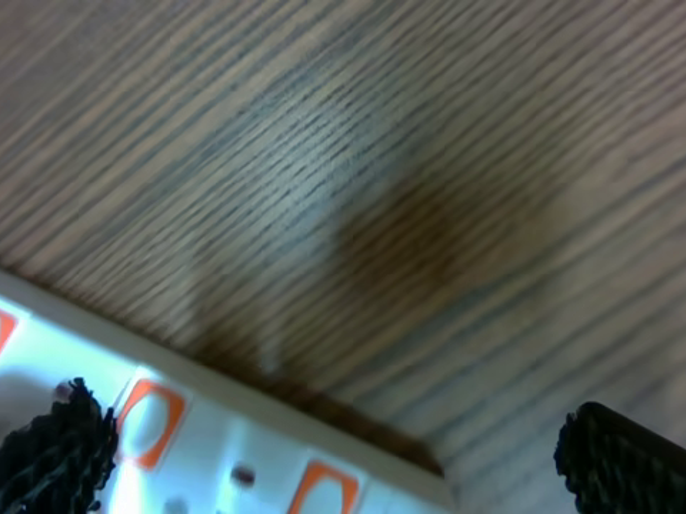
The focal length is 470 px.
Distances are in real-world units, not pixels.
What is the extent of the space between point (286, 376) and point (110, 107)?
100mm

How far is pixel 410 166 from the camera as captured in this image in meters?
0.137

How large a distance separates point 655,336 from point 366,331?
8.7cm

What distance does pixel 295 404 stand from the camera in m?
0.148

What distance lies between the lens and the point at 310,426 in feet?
0.461

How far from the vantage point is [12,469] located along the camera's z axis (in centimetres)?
6.7

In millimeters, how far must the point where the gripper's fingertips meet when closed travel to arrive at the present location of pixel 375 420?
55

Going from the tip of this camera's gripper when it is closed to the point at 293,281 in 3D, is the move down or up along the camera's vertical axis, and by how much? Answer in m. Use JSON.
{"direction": "up", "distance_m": 0.027}

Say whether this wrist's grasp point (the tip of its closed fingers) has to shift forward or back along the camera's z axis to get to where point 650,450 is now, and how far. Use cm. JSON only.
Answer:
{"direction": "back", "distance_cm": 2.3}

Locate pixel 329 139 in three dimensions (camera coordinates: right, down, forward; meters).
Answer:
(-0.004, -0.035, 0.138)

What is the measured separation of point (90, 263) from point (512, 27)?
0.481ft

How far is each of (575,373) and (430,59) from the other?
0.103m

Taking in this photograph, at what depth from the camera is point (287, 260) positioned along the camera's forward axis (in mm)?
143

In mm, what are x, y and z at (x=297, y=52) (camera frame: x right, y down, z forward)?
(-13, -60, 136)

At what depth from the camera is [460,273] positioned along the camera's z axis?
139 millimetres

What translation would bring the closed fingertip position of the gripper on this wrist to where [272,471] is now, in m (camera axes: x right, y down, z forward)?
(-0.020, 0.025, 0.032)

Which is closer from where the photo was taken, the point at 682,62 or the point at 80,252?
the point at 682,62

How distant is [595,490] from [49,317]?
144 millimetres

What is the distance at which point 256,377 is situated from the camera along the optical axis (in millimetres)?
148

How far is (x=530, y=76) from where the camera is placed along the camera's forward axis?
5.17 inches

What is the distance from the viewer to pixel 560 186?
13.4 centimetres

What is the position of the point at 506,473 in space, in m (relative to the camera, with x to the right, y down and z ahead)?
(0.052, 0.068, 0.145)

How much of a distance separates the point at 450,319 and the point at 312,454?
0.184 ft
